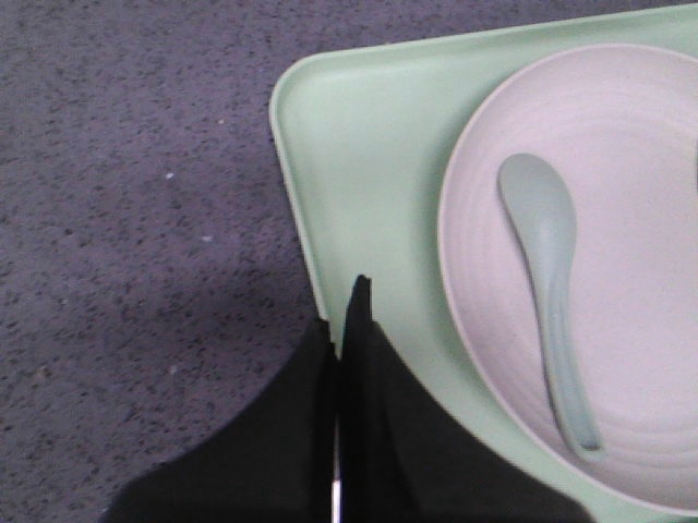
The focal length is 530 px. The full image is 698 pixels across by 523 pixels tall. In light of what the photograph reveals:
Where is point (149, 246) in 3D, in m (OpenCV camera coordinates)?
(-0.092, 0.004, 0.247)

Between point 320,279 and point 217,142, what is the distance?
8.6cm

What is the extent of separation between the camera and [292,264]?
0.254 meters

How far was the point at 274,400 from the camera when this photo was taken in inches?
3.33

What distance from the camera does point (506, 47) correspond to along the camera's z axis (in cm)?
29.5

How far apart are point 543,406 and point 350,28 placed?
0.702 ft

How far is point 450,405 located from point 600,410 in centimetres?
7.4

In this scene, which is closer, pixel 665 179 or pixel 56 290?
pixel 56 290

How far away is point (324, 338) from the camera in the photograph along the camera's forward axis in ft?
0.375

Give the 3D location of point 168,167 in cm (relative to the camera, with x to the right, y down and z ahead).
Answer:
(-8.7, -3.4, 25.7)

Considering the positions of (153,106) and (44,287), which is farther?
(153,106)

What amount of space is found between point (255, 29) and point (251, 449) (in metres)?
0.255

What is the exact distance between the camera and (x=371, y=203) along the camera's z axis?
0.867 ft

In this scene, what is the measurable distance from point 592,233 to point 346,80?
14.9 centimetres

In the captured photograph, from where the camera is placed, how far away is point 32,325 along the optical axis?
0.231 metres

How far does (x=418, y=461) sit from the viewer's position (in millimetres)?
67

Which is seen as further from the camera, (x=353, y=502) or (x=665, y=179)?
(x=665, y=179)

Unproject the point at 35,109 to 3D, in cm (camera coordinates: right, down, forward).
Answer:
(-14.8, -6.0, 25.4)

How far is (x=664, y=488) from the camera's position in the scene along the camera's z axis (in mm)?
239

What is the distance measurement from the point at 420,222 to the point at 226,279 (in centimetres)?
9.8

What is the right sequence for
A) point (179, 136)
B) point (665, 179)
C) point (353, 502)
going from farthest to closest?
1. point (665, 179)
2. point (179, 136)
3. point (353, 502)

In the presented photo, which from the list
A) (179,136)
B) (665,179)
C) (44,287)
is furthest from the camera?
(665,179)

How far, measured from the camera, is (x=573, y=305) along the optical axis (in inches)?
10.43
